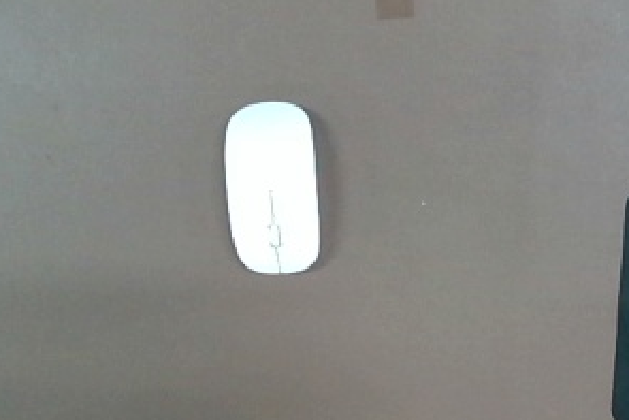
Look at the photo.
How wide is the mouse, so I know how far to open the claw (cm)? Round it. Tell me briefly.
Around 6 cm across.
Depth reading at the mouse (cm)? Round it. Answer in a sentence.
It's roughly 54 cm from the lens.
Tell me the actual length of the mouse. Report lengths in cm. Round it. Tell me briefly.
Around 11 cm long.
